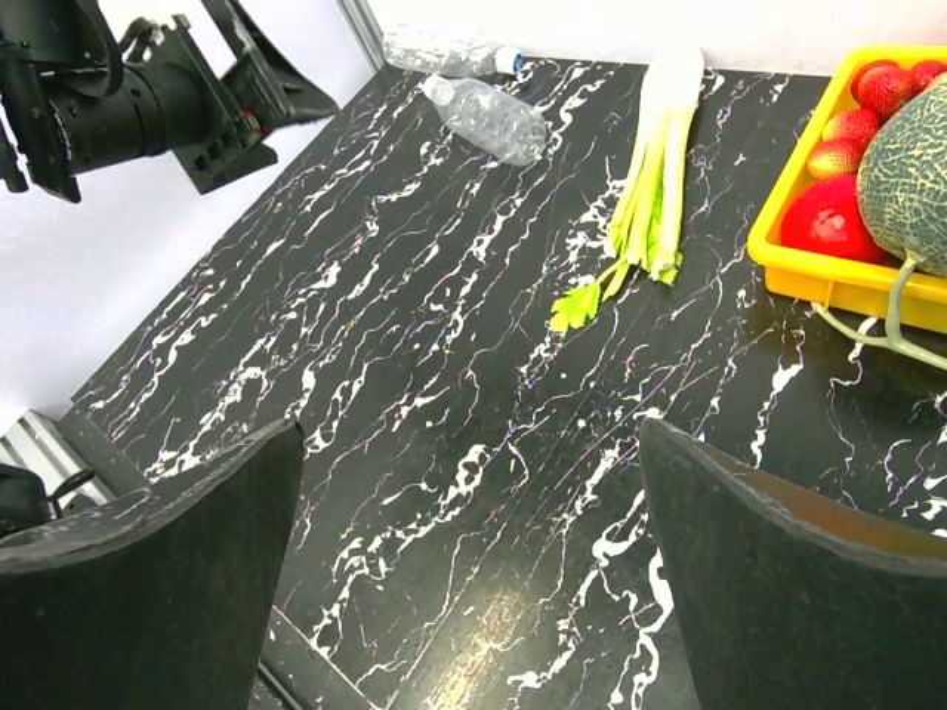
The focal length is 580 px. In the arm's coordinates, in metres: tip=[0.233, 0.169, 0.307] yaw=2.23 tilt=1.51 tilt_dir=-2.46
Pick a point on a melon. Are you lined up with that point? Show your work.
Melon: at (903, 170)
Spot straight below the gripper: (634, 645)
Gap right in the image ≈ 0.205 m
Gap up in the image ≈ 0.202 m
Image right, in the arm's axes = (cos(yaw), sin(yaw)) = (cos(2.23), sin(2.23)) = (-0.612, 0.790)
Image up, in the arm's axes = (-sin(yaw), cos(yaw)) = (-0.790, -0.612)
Move = gap right * image right + gap up * image up = 0.205 * (-0.612, 0.790) + 0.202 * (-0.790, -0.612) = (-0.285, 0.038) m
New position = tip + move = (0.233, 0.169) + (-0.285, 0.038) = (-0.052, 0.207) m
Length of the move = sqrt((-0.285)^2 + 0.038^2) = 0.288 m
Lined up (within 0.02 m)? 0.288 >= 0.02, so no
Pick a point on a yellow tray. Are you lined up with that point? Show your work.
Yellow tray: at (833, 281)
Spot straight below the gripper: (634, 645)
Gap right in the image ≈ 0.184 m
Gap up in the image ≈ 0.214 m
Image right, in the arm's axes = (cos(yaw), sin(yaw)) = (cos(2.23), sin(2.23)) = (-0.612, 0.790)
Image up, in the arm's axes = (-sin(yaw), cos(yaw)) = (-0.790, -0.612)
Move = gap right * image right + gap up * image up = 0.184 * (-0.612, 0.790) + 0.214 * (-0.790, -0.612) = (-0.282, 0.014) m
New position = tip + move = (0.233, 0.169) + (-0.282, 0.014) = (-0.049, 0.183) m
Length of the move = sqrt((-0.282)^2 + 0.014^2) = 0.282 m
Lined up (within 0.02 m)? 0.282 >= 0.02, so no
